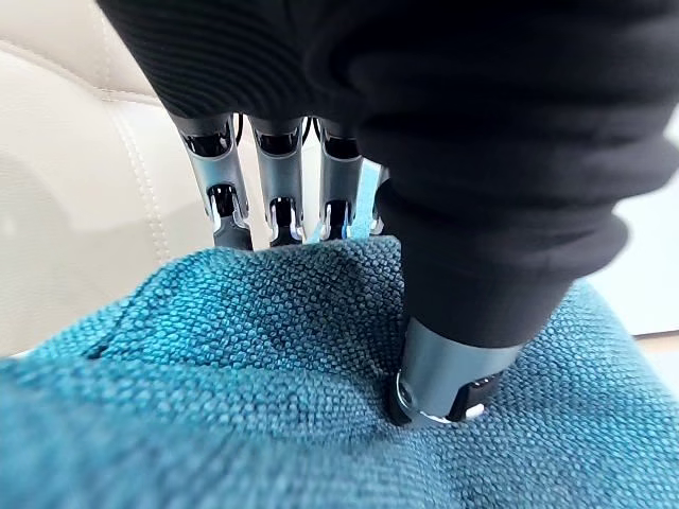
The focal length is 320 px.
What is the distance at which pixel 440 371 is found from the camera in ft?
0.267

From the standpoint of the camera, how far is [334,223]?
0.537 ft

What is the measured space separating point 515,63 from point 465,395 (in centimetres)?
7.4

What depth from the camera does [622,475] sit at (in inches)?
3.59

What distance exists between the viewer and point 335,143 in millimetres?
140

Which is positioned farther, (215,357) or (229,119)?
(229,119)

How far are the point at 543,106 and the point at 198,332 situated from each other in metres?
0.086

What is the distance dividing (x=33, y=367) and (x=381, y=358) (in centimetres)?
7.9

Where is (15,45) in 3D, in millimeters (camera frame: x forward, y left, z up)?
(226, 242, 160)

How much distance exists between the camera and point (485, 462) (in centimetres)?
9.5

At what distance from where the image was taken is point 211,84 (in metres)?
0.080

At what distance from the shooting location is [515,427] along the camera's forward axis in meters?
0.098

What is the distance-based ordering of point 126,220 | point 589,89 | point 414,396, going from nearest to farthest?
point 589,89, point 414,396, point 126,220

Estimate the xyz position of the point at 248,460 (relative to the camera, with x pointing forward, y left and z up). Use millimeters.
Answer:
(67, 21, -41)

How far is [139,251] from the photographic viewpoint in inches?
10.26

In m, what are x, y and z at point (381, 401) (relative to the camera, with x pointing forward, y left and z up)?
(0.093, -0.010, -0.040)

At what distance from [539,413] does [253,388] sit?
0.087 meters

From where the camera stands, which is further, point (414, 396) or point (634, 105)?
point (414, 396)

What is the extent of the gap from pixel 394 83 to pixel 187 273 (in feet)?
0.235

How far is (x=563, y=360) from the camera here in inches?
4.06

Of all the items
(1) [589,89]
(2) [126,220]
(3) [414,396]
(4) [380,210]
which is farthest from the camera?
(2) [126,220]

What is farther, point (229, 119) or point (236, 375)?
point (229, 119)
